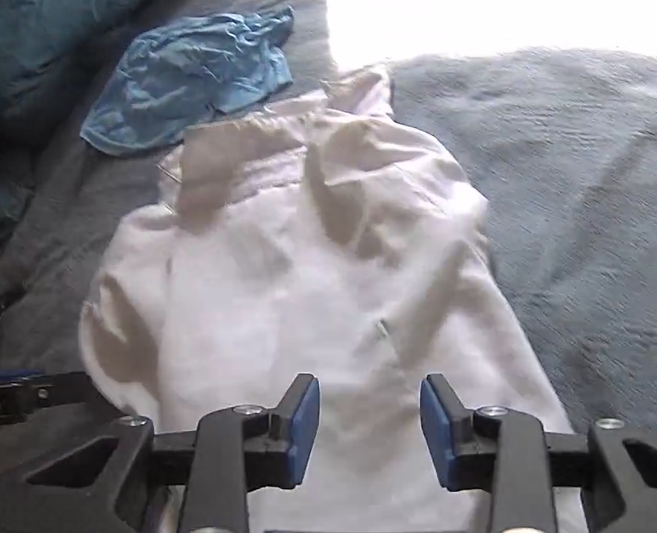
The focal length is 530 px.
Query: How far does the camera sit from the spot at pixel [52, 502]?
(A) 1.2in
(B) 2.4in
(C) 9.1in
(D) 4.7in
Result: B
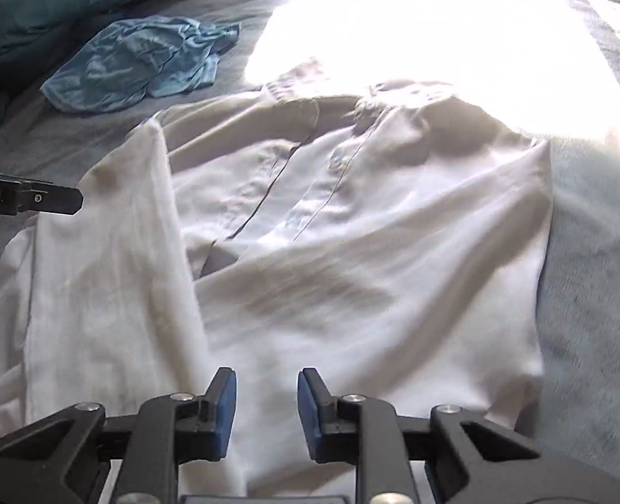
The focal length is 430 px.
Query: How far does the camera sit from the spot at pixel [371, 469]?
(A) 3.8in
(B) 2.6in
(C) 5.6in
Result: B
